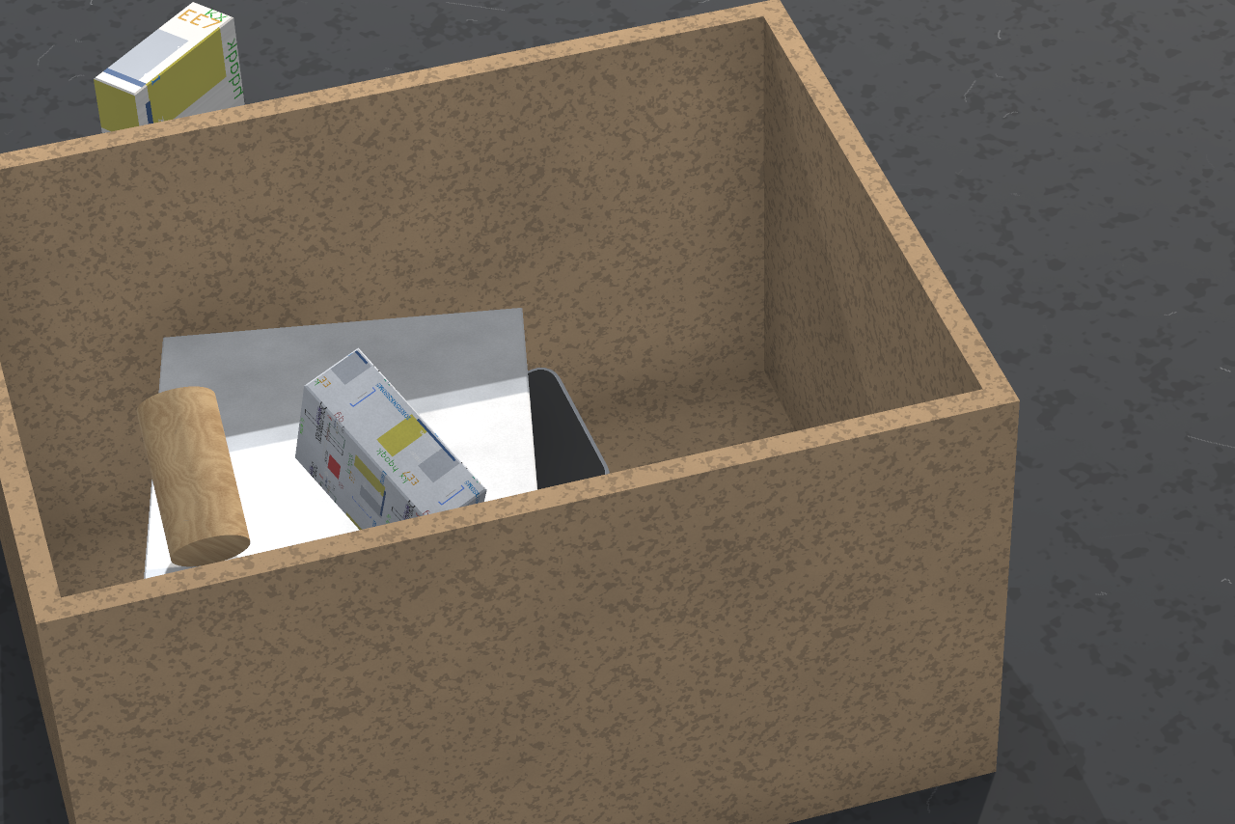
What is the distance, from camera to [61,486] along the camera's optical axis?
5.383ft

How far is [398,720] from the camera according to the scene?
4.562 feet

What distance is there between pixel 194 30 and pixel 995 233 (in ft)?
1.459

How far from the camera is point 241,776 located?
4.541ft

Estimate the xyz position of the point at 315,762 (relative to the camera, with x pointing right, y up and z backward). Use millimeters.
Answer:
(-123, -143, -1392)

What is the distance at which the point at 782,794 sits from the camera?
1.491 m

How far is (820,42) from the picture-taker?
1.945m

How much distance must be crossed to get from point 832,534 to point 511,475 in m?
0.154

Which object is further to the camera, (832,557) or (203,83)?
(203,83)

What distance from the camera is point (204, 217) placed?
5.130 feet

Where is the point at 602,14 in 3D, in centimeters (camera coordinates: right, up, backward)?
(-0.9, 22.9, -197.2)

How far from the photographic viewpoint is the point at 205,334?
1.576 meters

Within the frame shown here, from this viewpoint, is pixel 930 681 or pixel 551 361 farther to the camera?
pixel 551 361

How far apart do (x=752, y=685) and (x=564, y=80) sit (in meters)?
0.310

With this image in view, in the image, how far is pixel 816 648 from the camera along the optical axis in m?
1.437

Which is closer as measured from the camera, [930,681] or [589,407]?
[930,681]

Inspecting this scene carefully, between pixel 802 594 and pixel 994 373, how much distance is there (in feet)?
0.398
